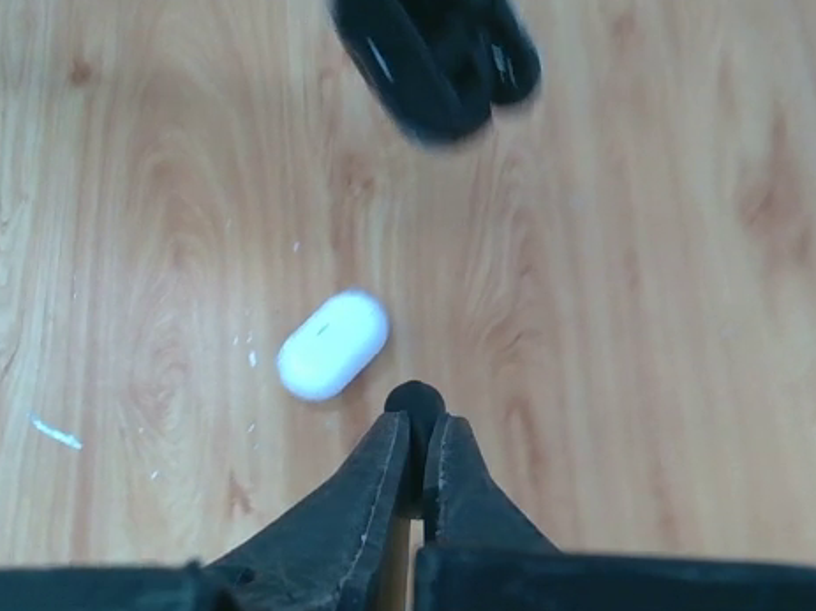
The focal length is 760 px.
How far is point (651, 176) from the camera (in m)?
0.495
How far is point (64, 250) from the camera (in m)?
0.411
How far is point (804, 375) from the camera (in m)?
0.478
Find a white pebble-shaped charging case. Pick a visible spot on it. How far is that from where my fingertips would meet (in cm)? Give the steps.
Where the fingertips would meet: pixel (411, 441), depth ≈ 14.9 cm
White pebble-shaped charging case: pixel (337, 340), depth ≈ 40.1 cm
Ahead = object depth − fingertip depth = 40.1 − 14.9 = 25.2 cm
Right of the fingertips ≈ -4.9 cm
Down from the fingertips ≈ -2.3 cm
Distance = √(ahead² + right² + down²) = √(25.2² + (-4.9)² + (-2.3)²) = 25.8 cm
